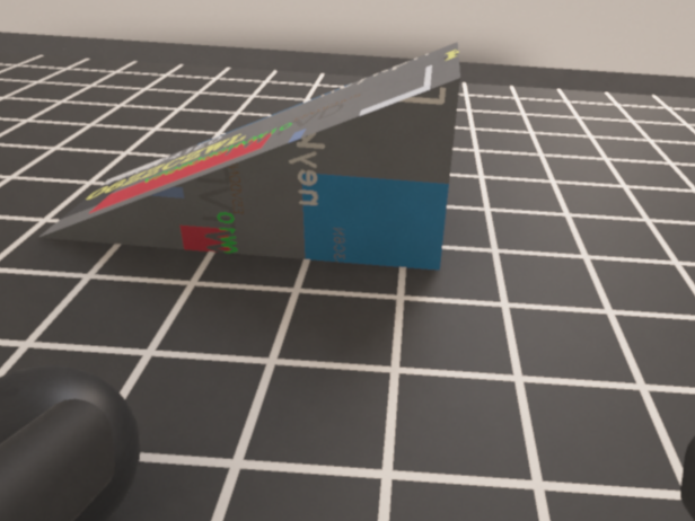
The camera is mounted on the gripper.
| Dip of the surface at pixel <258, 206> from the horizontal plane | 90 degrees |
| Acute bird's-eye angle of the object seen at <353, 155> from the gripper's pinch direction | 1 degree |
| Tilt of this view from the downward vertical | 58 degrees |
